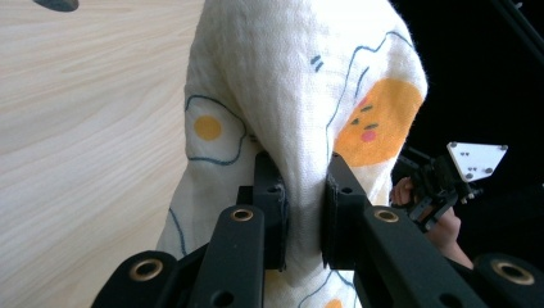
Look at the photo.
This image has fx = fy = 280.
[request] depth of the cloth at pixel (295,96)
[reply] 8.5 centimeters
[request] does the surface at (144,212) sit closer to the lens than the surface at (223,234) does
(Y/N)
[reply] N
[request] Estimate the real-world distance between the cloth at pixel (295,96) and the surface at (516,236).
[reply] 137.4 centimeters
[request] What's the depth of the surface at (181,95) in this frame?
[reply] 35.7 centimeters
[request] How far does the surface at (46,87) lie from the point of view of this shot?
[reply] 26.1 centimeters
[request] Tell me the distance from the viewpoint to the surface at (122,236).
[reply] 23.7 centimeters
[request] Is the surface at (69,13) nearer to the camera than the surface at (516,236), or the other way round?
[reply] The surface at (69,13)
